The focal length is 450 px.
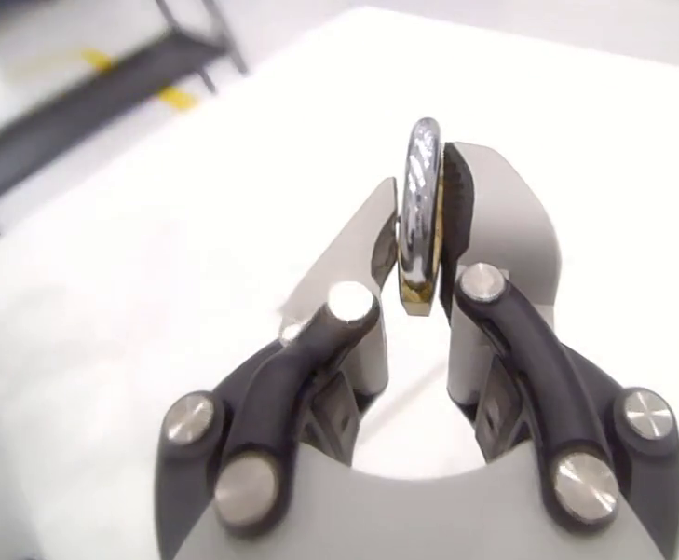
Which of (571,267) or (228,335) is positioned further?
(228,335)

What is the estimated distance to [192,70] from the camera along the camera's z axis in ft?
3.700

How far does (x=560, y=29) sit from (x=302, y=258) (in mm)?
1604

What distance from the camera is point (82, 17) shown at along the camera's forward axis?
9.768 feet

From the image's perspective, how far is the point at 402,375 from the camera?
28.1 cm

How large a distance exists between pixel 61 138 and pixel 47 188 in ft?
3.020

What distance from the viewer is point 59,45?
2.730 meters

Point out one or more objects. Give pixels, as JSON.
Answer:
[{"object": "lock", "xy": [416, 207]}]

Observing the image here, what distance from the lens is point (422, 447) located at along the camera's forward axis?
255 mm

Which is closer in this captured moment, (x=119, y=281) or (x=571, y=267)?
(x=571, y=267)

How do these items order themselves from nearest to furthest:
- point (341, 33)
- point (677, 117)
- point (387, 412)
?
point (387, 412), point (677, 117), point (341, 33)

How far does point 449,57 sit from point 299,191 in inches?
9.63

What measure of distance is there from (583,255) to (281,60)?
48.3 centimetres

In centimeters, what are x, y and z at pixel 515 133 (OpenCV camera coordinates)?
(15.3, -12.8, 36.7)

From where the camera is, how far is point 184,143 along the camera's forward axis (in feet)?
1.702

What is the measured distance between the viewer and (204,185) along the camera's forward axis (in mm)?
459

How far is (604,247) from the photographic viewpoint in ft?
0.916

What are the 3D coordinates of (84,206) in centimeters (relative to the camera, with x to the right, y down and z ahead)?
(-26.1, -7.8, 50.2)
